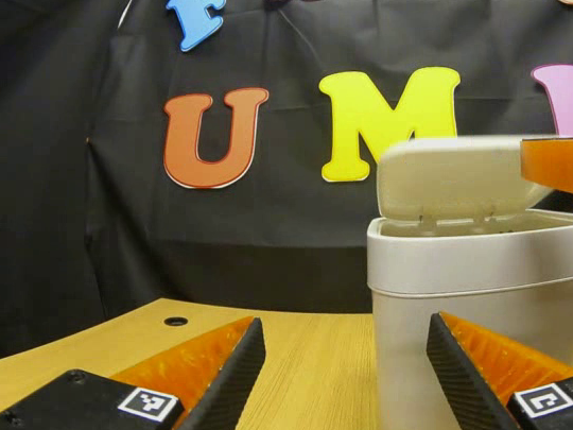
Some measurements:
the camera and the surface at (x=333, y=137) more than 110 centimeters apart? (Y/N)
N.
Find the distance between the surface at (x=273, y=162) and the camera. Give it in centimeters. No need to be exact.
76
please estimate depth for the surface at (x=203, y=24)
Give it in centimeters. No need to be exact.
84
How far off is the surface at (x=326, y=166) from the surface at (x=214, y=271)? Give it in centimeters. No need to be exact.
38
